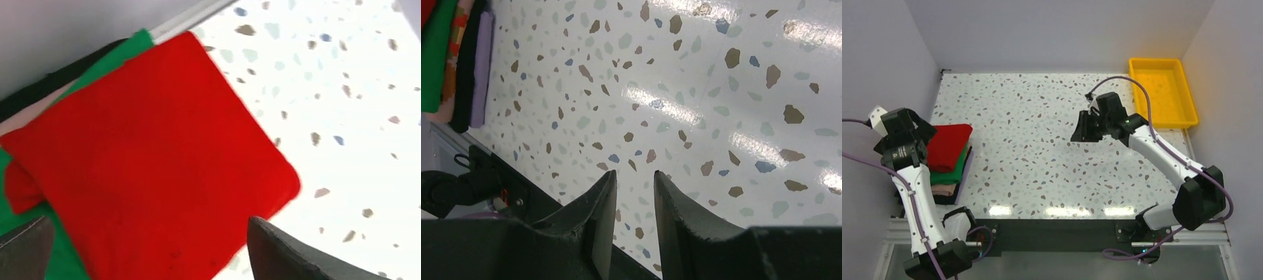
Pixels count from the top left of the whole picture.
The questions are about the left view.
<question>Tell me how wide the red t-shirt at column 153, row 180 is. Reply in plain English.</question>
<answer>About 20.1 cm, judging by the image.</answer>
